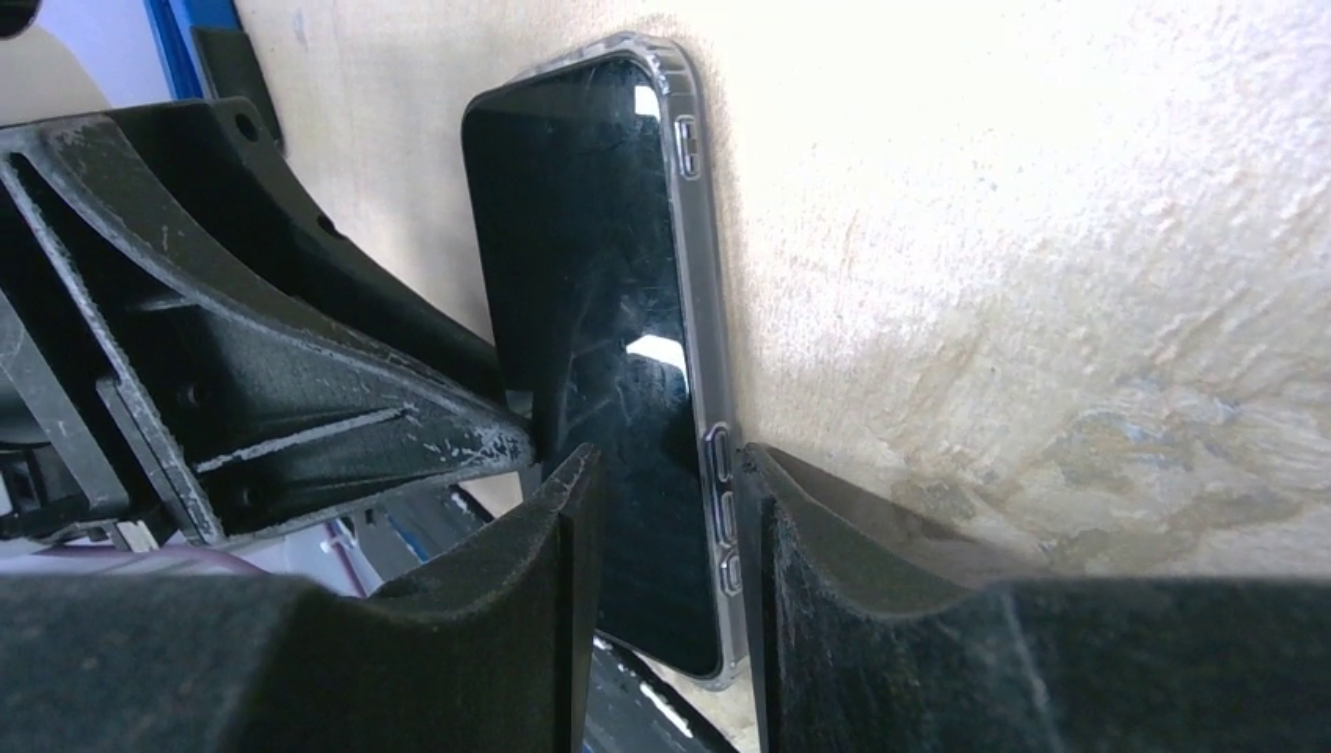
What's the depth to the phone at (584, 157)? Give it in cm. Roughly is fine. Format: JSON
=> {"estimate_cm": 15}
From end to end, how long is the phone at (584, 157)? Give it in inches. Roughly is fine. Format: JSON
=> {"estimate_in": 6}
